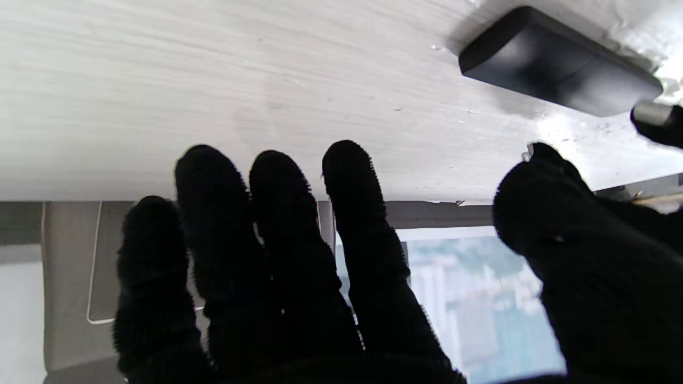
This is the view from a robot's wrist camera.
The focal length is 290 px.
delta depth the spot at pixel (486, 133) vs the spot at pixel (545, 64)?
[A] 24 millimeters
[B] 112 millimeters
[C] 52 millimeters
B
Guess how far the spot at pixel (549, 92) is from the lens.
[A] 271 millimeters
[B] 165 millimeters
B
Please compare the spot at pixel (73, 32) and the spot at pixel (479, 284) and say which is nearer to the camera.
[A] the spot at pixel (73, 32)
[B] the spot at pixel (479, 284)
A
Find which of the spot at pixel (468, 301) and the spot at pixel (619, 90) lies farther from the camera.
[A] the spot at pixel (468, 301)
[B] the spot at pixel (619, 90)
A
